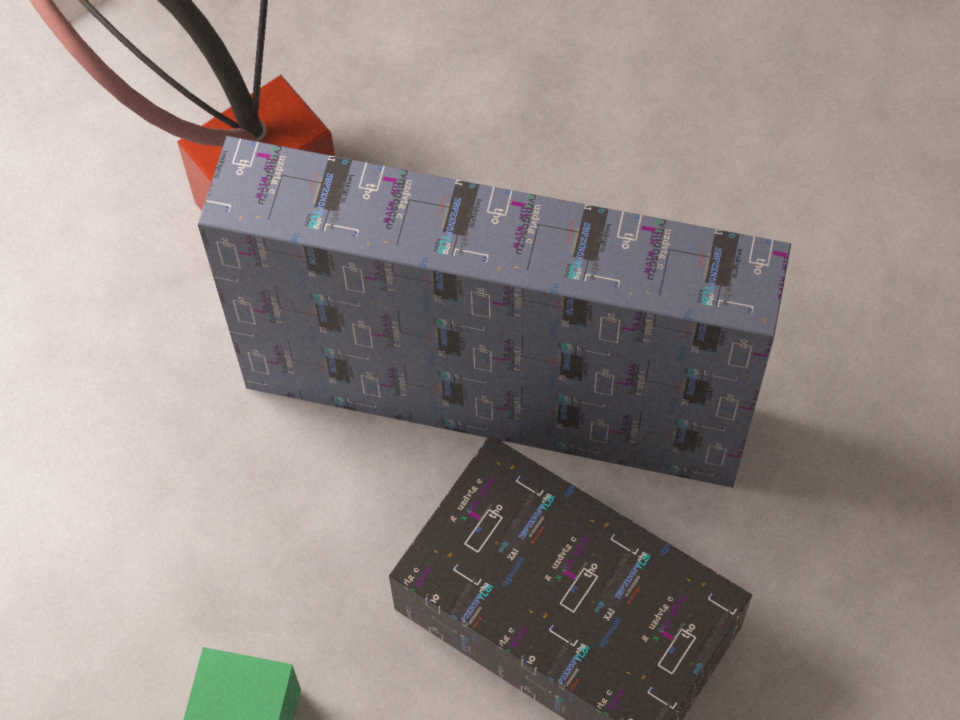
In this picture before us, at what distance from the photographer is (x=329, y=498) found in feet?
3.870

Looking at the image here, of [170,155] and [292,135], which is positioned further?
[170,155]

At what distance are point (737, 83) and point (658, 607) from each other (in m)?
0.383

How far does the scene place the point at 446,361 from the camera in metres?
1.107

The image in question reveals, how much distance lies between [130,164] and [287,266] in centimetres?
27.4

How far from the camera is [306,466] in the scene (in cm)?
118.8

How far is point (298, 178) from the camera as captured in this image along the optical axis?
1033 mm

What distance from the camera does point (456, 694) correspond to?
112.9cm

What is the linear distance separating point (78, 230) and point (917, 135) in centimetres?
53.3

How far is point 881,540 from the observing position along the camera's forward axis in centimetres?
116.3

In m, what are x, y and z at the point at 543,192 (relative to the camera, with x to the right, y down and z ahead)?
(0.040, -0.105, 1.264)

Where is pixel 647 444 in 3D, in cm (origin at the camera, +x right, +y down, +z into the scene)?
(9.6, 4.8, 114.8)

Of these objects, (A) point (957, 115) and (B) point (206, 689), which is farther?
(A) point (957, 115)

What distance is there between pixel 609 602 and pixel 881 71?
1.398 feet

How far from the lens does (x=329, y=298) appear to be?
3.502ft

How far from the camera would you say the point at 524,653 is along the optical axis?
3.524ft

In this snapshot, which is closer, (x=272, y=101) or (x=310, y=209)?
(x=310, y=209)

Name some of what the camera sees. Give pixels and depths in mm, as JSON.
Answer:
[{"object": "box", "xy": [565, 594], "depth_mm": 1088}]
